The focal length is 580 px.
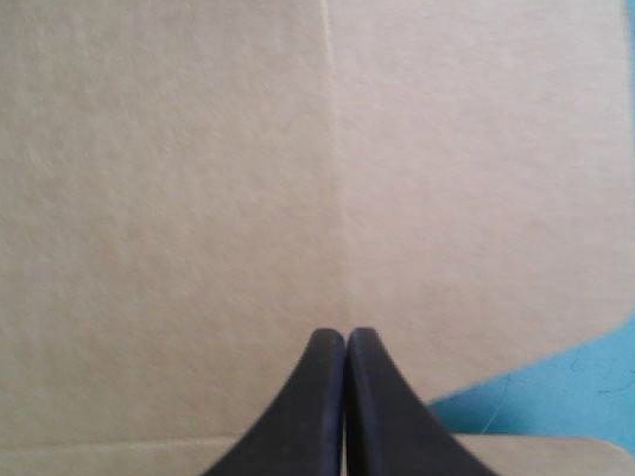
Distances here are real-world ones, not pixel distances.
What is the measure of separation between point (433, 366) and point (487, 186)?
89mm

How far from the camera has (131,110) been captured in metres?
0.289

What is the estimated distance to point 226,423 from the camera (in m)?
0.265

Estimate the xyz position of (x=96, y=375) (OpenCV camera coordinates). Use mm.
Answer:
(-98, 61, 269)

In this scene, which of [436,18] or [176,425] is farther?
[436,18]

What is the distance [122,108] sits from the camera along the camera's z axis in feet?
0.950

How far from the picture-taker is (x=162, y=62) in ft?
0.962

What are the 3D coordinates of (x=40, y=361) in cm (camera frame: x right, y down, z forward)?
(-12.4, 5.5, 27.1)

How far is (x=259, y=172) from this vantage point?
284mm

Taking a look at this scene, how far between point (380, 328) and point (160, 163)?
0.131m

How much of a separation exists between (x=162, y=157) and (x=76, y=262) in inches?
2.47

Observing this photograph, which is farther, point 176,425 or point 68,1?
point 68,1

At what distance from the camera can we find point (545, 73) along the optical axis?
0.293 m

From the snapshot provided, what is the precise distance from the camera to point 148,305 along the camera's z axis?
27.3 centimetres

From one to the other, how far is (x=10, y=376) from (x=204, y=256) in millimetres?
99

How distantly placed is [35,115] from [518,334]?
253mm

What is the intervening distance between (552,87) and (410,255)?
0.114 m

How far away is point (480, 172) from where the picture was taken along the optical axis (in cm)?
28.3

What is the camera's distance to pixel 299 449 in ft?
0.254

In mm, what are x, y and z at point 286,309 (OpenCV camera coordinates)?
(-14, 33, 272)
